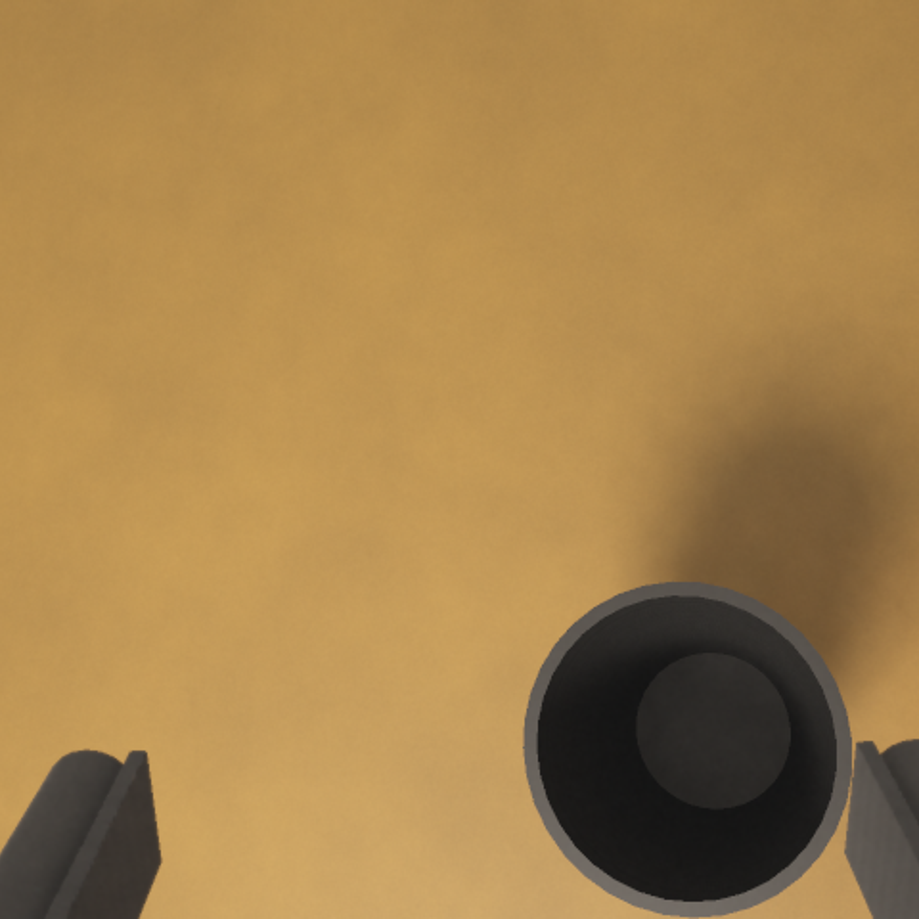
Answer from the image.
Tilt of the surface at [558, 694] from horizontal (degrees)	83
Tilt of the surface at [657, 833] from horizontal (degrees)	83
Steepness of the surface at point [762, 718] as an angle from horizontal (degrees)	0
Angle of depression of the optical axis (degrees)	70
